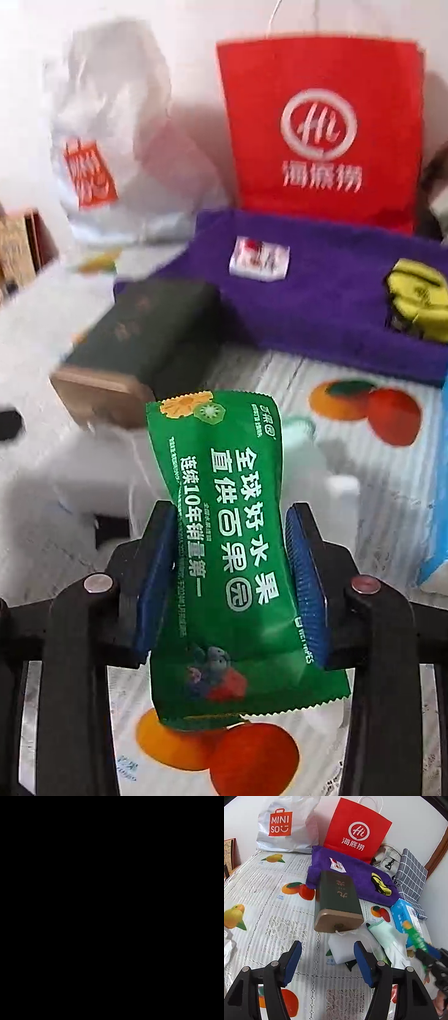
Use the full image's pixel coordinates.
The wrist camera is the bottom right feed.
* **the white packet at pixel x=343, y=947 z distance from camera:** 16 cm.
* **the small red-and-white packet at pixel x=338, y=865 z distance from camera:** 36 cm.
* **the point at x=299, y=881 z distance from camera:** 26 cm.
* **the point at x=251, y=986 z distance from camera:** 4 cm.
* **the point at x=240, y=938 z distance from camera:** 13 cm.
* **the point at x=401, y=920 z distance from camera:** 28 cm.
